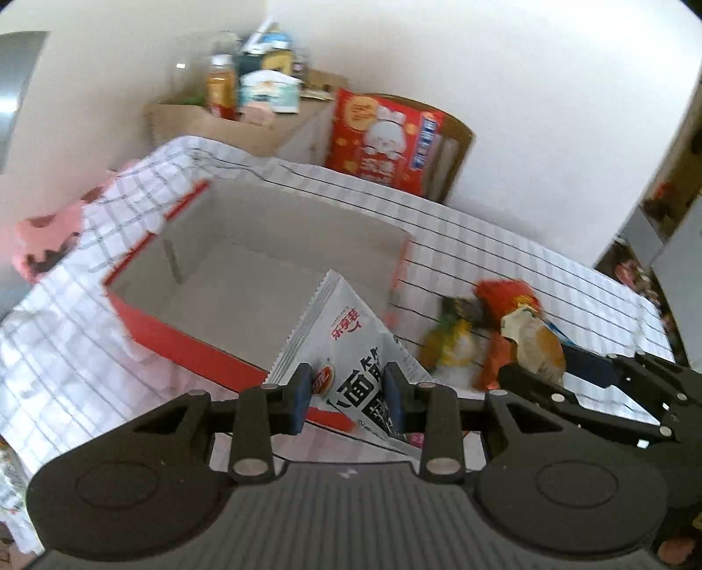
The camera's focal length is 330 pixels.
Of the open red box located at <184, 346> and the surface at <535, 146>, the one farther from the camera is the surface at <535, 146>.
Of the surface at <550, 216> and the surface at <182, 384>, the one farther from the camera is the surface at <550, 216>.
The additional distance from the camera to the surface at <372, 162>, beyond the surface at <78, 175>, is 556 mm.
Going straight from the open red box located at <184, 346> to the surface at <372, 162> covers 920 mm.
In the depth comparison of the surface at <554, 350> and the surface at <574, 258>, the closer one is the surface at <554, 350>.
